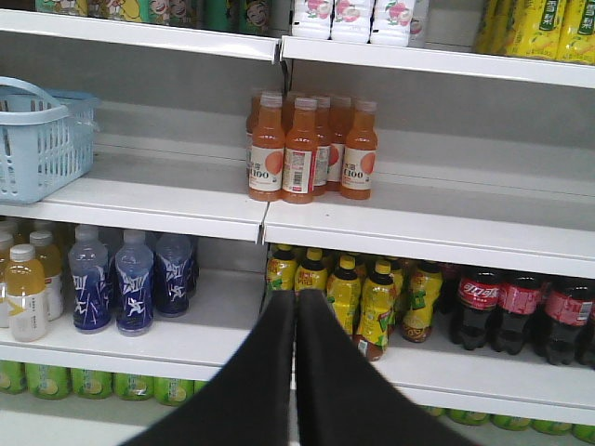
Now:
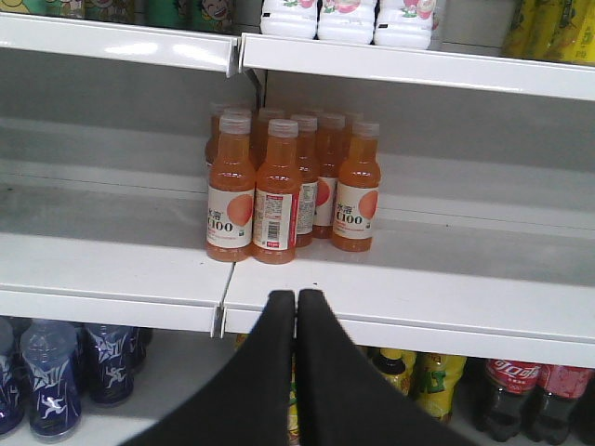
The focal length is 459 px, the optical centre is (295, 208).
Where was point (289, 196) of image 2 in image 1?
[309, 153]
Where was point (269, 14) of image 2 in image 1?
[298, 23]
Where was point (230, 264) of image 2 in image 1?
[265, 202]
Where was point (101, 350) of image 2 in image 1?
[168, 271]
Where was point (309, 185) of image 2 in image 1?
[323, 148]
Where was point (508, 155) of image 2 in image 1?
[480, 131]
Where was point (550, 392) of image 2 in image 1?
[508, 311]
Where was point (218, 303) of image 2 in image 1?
[260, 222]
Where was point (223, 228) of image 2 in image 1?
[262, 175]
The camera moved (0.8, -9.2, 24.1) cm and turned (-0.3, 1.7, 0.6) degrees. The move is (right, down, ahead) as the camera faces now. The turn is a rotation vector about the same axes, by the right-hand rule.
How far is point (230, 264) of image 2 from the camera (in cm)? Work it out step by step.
Same point in image 1: (265, 202)
Lens distortion: small
Corrected for the turn = (265, 202) rotated by (0.3, -1.7, -0.6) degrees = (251, 200)
Disparity in y = 200 - 264 = -64 px
Pixels from centre = 200 - 208 = -8 px
Depth = (focal length * move down - pixels from centre * move ahead) / disparity = (459 * (-9.2) - (-8) * 24.1) / (-64) = (-4222.8 - (-192.8)) / (-64) = -4030 / (-64) = 63.0 cm
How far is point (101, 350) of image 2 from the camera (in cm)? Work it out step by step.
Same point in image 1: (168, 271)
Lens distortion: small
Corrected for the turn = (168, 271) rotated by (0.3, -1.7, -0.6) degrees = (154, 270)
Disparity in y = 270 - 350 = -80 px
Pixels from centre = 270 - 208 = 62 px
Depth = (focal length * move down - pixels from centre * move ahead) / disparity = (459 * (-9.2) - 62 * 24.1) / (-80) = (-4222.8 - 1494.2) / (-80) = -5717 / (-80) = 71.5 cm
